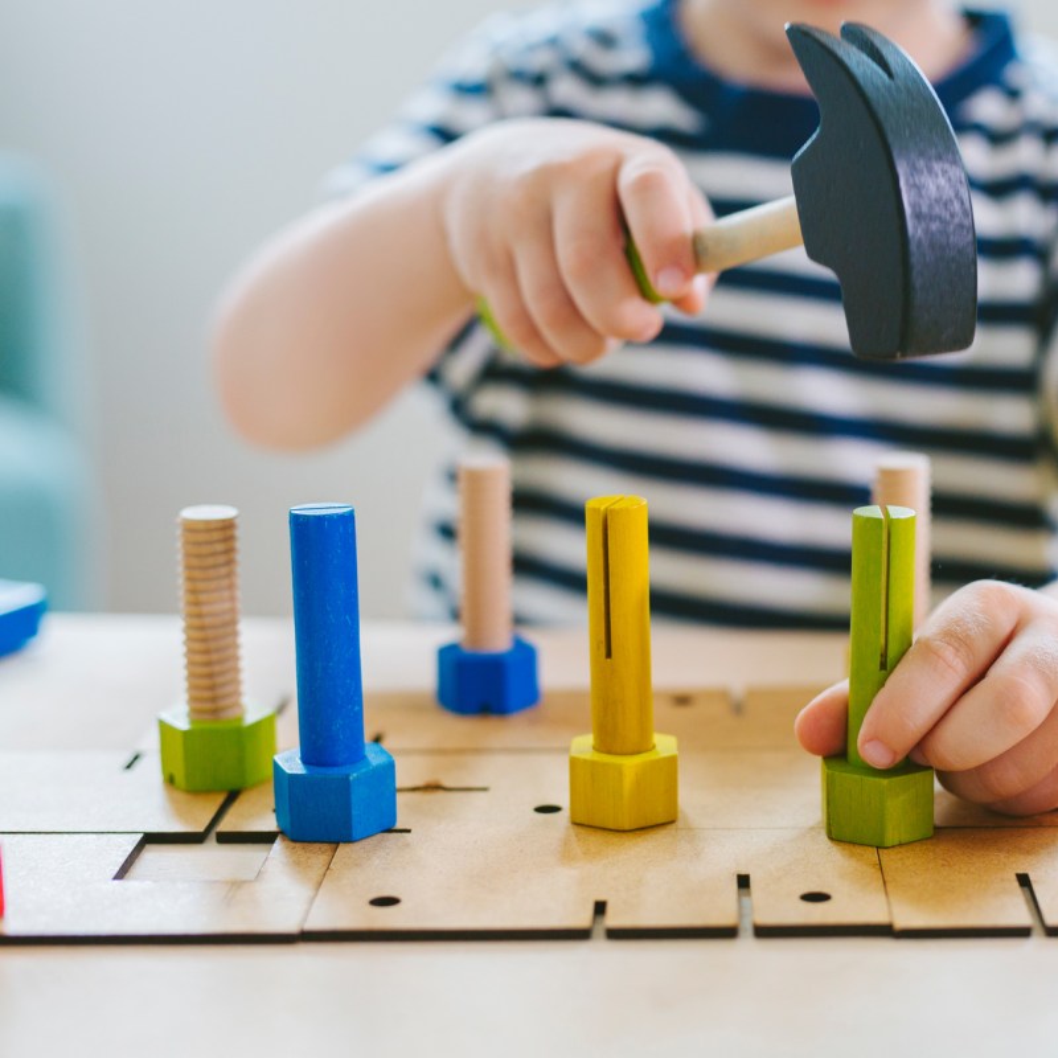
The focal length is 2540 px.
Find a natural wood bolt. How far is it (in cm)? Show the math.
Location: (209, 611)
Opposite edges: (206, 507), (214, 718)
Span in the image = √((214 - 206)² + (718 - 507)²) = 211 px
Actual span ≈ 5.8 cm
Distance = focal length · actual span / span in the image = 2540 · 5.8 / 211 = 69.8 cm
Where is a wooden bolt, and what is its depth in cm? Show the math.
Location: (619, 623)
Opposite edges: (616, 497), (622, 754)
Span in the image = √((622 - 616)² + (754 - 497)²) = 257 px
Actual span ≈ 6.6 cm
Distance = focal length · actual span / span in the image = 2540 · 6.6 / 257 = 65.2 cm
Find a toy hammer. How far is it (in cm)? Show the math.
Location: (866, 204)
Opposite edges: (843, 27), (895, 356)
Span in the image = √((895 - 843)² + (356 - 27)²) = 333 px
Actual span ≈ 7.7 cm
Distance = focal length · actual span / span in the image = 2540 · 7.7 / 333 = 58.7 cm
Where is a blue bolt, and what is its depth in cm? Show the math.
Location: (328, 693)
Opposite edges: (323, 503), (339, 840)
Span in the image = √((339 - 323)² + (840 - 503)²) = 337 px
Actual span ≈ 8.5 cm
Distance = focal length · actual span / span in the image = 2540 · 8.5 / 337 = 64.1 cm
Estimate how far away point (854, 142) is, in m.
0.590
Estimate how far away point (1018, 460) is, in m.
0.998
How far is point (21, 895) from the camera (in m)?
0.613
